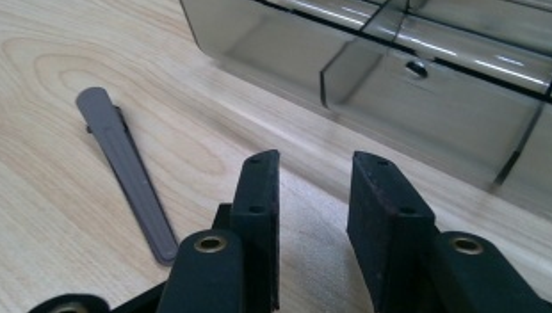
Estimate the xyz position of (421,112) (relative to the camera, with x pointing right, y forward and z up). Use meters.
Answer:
(0.041, 0.108, 0.012)

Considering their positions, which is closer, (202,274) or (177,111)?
(202,274)

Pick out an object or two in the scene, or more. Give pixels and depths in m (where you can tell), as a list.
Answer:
- smoky clear plastic compartment box (405,91)
- slim dark grey hair clip (125,171): 0.137 m

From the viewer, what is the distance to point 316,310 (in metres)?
0.105

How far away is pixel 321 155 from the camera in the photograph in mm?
135

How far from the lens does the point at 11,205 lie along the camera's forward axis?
140 mm

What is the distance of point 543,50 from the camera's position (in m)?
0.150

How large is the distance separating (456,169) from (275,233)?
0.249 ft

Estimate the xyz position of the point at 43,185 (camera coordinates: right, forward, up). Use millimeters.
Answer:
(-86, 144, -11)

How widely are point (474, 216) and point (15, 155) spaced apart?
0.169 m

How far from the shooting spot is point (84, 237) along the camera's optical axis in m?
0.128

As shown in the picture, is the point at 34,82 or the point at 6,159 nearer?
the point at 6,159

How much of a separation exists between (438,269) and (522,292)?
0.50 inches

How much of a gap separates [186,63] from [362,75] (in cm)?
9.2

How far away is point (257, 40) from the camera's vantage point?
0.131m

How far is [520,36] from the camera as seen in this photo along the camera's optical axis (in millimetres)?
156

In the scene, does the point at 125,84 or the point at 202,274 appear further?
the point at 125,84

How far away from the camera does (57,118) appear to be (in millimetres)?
164
